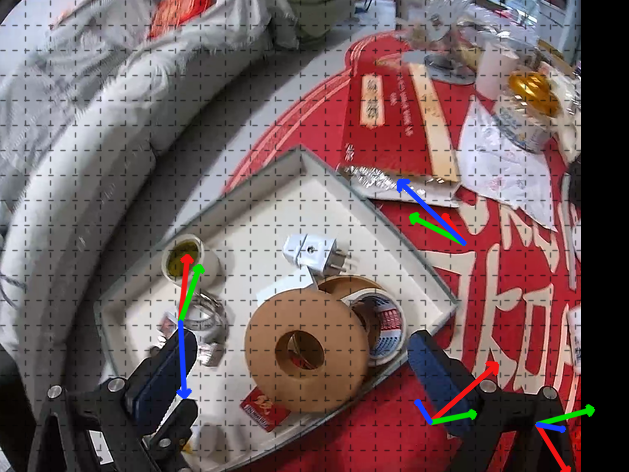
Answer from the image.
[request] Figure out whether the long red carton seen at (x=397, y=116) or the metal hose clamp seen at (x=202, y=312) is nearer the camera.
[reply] the metal hose clamp
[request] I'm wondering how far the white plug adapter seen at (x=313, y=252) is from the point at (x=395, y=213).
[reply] about 9.2 centimeters
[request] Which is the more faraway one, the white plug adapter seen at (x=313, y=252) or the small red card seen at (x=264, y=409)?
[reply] the white plug adapter
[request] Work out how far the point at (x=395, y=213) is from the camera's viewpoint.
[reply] about 23.0 centimeters
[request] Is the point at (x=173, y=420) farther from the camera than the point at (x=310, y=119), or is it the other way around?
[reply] the point at (x=310, y=119)
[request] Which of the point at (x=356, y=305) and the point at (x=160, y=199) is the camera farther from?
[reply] the point at (x=160, y=199)
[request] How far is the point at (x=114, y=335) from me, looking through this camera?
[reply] about 21.7 centimeters
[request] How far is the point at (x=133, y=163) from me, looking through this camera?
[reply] about 70.6 centimeters
